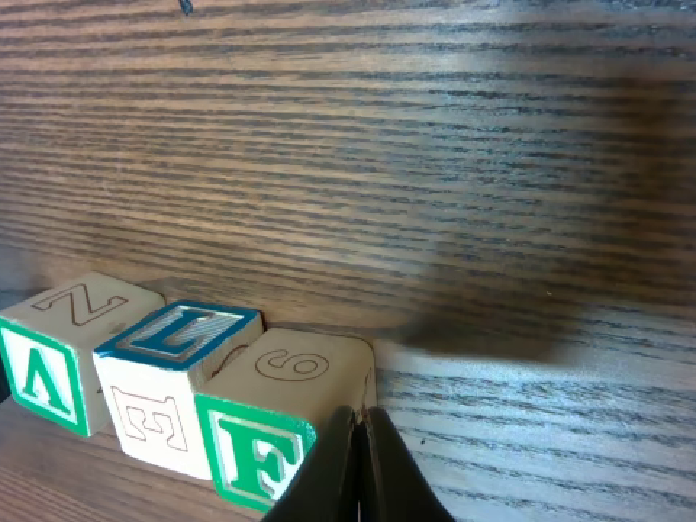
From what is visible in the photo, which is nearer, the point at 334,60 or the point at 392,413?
the point at 334,60

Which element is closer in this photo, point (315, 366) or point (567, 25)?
point (567, 25)

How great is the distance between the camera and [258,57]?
0.327ft

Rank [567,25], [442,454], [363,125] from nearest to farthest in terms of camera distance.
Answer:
[567,25], [363,125], [442,454]

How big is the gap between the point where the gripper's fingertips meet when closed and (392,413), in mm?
27

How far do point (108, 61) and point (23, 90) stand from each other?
35 millimetres

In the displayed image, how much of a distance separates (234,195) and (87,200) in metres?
0.053

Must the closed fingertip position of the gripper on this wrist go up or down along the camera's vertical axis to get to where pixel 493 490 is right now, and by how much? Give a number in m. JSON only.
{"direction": "down", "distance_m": 0.022}

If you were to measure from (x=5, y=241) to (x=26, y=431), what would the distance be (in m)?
0.095

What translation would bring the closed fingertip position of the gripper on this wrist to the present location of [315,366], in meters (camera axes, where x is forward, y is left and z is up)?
(0.011, 0.009, 0.011)

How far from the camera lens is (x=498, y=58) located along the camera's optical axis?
81mm

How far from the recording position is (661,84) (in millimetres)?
73

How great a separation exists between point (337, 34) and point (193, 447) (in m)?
0.094

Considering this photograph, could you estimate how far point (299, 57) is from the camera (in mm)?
96

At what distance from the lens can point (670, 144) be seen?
0.076 meters

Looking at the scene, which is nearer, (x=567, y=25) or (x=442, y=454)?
(x=567, y=25)

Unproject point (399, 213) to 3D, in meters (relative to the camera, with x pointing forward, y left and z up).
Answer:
(0.099, -0.011, 0.010)

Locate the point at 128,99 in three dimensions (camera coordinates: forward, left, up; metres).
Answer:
(0.118, 0.055, 0.040)

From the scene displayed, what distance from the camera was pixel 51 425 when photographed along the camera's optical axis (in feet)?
0.641

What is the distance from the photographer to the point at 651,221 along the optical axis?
8.1cm

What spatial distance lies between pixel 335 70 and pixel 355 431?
0.069 metres

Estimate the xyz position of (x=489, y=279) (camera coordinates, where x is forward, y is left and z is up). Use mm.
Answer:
(96, -29, -4)

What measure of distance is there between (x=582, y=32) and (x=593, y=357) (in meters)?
0.061

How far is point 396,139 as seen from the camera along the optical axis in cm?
9.4

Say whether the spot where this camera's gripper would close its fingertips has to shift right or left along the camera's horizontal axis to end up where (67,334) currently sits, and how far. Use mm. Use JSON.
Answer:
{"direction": "left", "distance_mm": 71}

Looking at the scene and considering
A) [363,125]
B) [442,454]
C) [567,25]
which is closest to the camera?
[567,25]

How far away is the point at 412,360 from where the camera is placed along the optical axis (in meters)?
0.111
